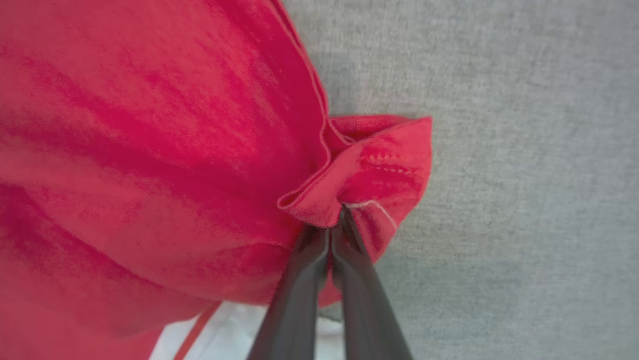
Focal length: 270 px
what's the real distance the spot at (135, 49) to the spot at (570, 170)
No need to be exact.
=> That's roughly 15 centimeters.
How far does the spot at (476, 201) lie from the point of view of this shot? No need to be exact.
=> 10 centimeters.
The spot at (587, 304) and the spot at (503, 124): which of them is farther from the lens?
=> The spot at (587, 304) is the farther one.
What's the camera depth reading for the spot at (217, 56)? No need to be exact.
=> Estimated at 8 centimeters.
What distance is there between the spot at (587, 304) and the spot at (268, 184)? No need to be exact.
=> I get 15 centimeters.
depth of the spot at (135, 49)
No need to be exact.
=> Maybe 8 centimeters.
